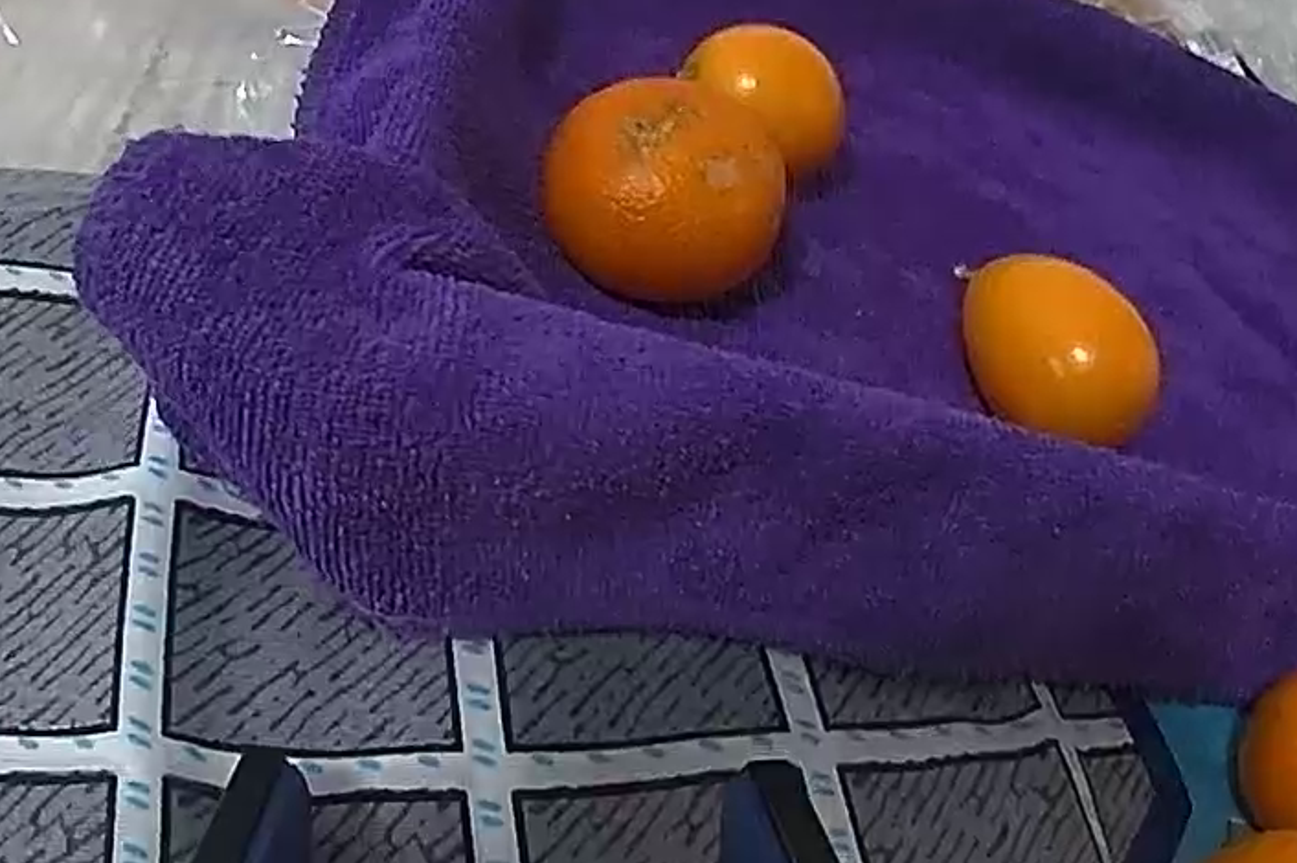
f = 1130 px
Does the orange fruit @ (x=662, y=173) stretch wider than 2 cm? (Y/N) Y
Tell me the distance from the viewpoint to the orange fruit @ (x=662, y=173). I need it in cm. approximately 16.9 cm
